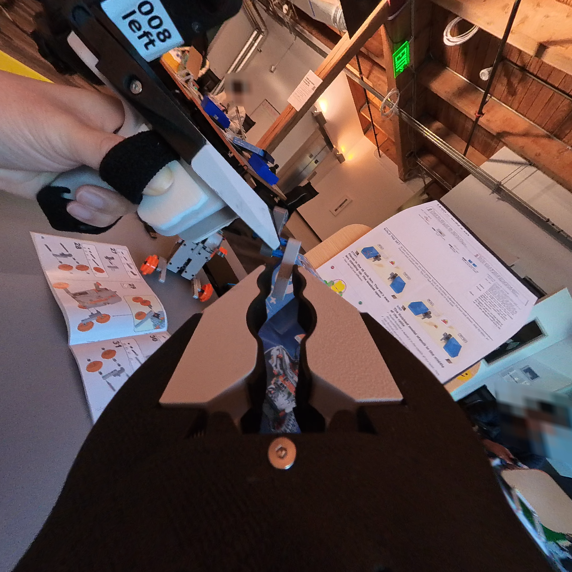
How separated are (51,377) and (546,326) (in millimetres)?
4680

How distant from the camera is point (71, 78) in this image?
2349mm

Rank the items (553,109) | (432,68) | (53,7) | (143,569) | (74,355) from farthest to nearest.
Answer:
(432,68) → (553,109) → (74,355) → (53,7) → (143,569)

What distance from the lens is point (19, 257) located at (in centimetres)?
29.7

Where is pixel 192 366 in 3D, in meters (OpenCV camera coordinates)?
(-0.029, 0.025, 0.073)

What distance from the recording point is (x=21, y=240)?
0.313 metres

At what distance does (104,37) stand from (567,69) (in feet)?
11.816

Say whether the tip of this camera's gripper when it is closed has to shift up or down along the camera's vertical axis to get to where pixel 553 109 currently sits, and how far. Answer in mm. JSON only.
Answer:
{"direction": "up", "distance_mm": 1981}

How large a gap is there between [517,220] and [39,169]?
495.5cm

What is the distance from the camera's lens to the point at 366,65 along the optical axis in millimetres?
4700

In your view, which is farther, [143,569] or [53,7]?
[53,7]

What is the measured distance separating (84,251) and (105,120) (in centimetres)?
30.8

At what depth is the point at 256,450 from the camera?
51 mm

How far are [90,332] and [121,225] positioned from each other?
26.3 cm

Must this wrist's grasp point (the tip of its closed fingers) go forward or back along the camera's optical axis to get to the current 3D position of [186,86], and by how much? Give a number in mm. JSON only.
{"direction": "forward", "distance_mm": 2692}

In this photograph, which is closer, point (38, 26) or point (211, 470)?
point (211, 470)

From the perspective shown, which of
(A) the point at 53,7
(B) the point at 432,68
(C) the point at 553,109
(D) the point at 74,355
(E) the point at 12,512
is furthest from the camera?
(B) the point at 432,68

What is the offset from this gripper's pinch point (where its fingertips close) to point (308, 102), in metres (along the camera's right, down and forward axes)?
(0.295, -2.375, 2.977)

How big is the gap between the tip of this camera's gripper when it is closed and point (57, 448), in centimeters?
26.9

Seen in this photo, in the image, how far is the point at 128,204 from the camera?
16.3 cm

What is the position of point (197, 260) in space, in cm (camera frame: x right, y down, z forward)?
(-17.8, -5.0, 48.1)

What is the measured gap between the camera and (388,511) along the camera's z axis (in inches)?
1.67

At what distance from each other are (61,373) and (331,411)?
317 mm

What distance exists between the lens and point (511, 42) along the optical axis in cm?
224.3

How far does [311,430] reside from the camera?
335 millimetres

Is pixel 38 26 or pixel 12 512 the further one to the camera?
pixel 12 512

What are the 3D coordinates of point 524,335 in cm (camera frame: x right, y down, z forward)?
(322.4, 66.7, 324.4)
